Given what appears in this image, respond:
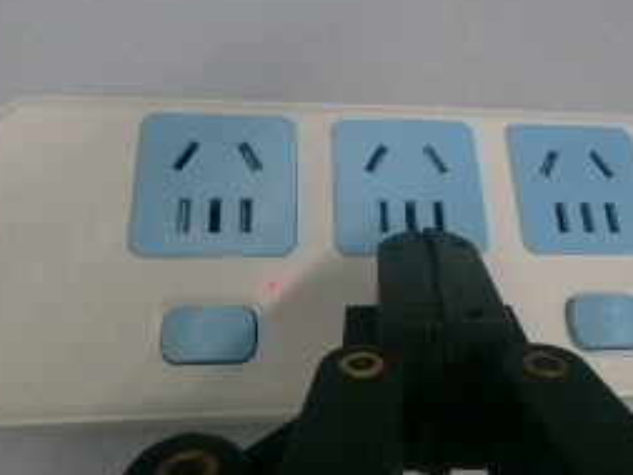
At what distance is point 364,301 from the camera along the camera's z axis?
0.112m

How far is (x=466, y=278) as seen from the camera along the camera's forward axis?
84mm

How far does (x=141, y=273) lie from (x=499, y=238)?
0.077 metres

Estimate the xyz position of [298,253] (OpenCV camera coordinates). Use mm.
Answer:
(-3, 3, 116)

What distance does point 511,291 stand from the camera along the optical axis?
0.115 metres

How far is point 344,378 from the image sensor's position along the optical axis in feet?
0.226

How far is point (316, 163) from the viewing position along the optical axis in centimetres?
12.3

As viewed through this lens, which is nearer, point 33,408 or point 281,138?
point 33,408

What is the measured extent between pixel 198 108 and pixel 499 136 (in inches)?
2.80

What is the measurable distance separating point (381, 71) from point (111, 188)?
93mm

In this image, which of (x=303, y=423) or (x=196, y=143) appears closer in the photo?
(x=303, y=423)

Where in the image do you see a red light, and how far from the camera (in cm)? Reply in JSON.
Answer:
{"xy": [271, 283], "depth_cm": 11.3}

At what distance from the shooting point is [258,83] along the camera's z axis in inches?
6.60

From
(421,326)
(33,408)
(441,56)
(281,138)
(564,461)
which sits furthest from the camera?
(441,56)

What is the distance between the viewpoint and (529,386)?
6.5cm

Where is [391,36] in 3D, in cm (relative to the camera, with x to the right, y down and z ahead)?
(2.5, -6.6, 17.7)

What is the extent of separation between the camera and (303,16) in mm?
178

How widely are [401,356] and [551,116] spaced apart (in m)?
0.088
